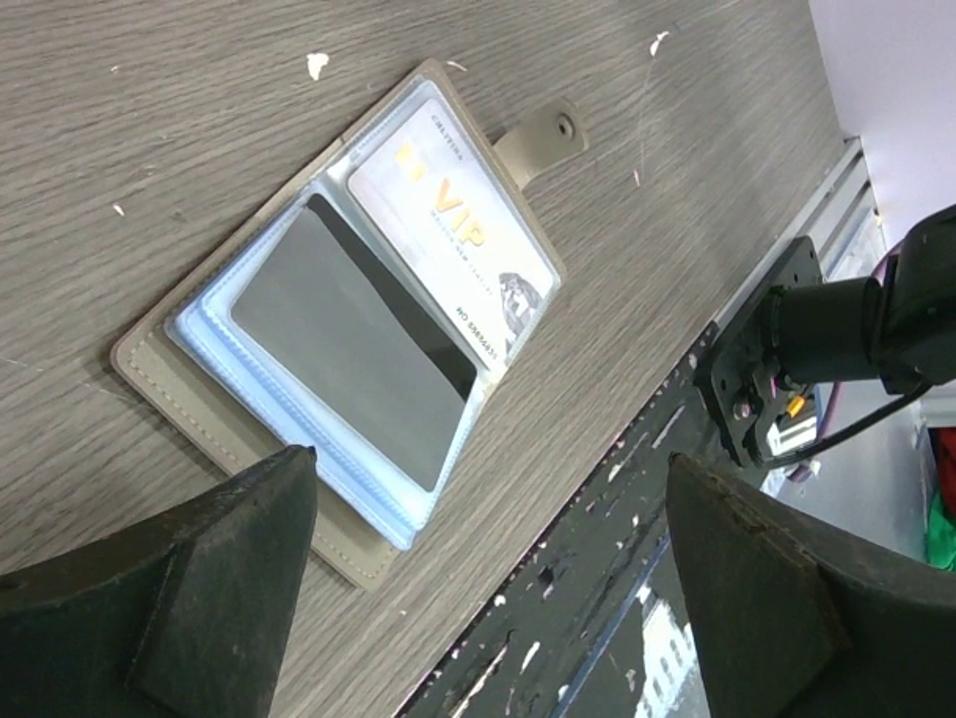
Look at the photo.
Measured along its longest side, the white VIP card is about 9 cm.
